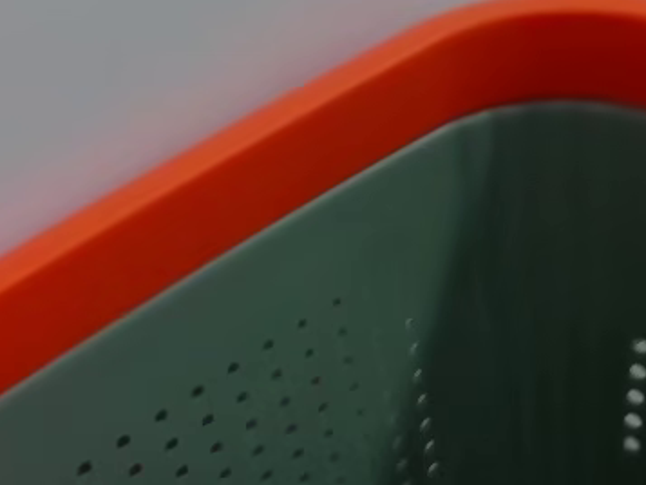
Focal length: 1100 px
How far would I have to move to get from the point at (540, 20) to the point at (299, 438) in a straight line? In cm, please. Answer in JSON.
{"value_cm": 11.8}
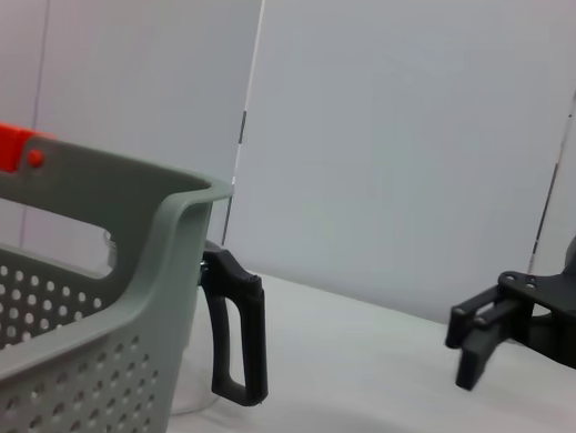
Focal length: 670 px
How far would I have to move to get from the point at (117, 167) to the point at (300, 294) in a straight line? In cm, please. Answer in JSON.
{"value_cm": 51.1}
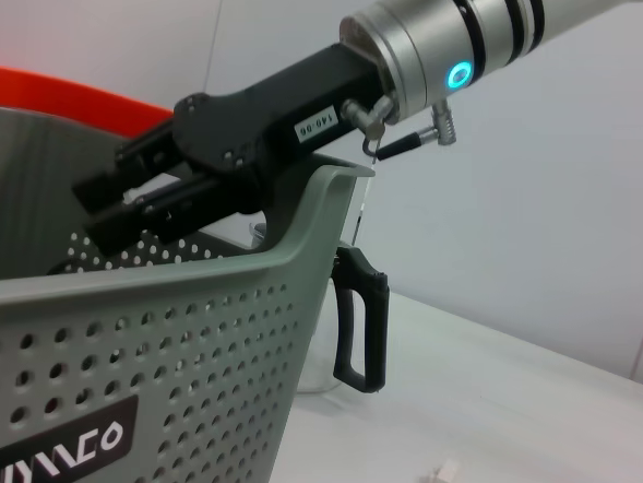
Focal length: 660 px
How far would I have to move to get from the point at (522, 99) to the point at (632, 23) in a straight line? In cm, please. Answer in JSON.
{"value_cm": 14.0}
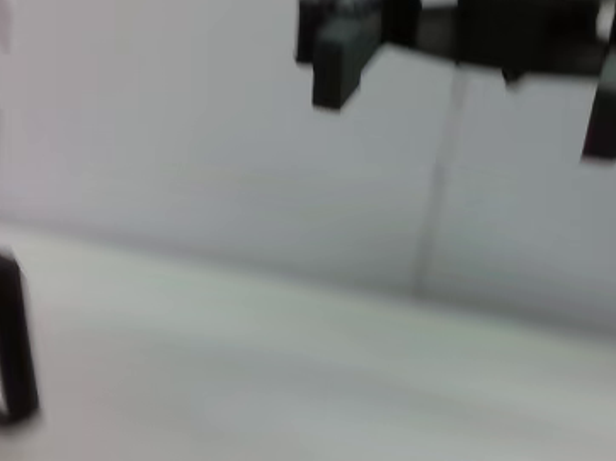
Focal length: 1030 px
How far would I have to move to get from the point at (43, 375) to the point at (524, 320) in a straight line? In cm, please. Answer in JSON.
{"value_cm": 41.0}
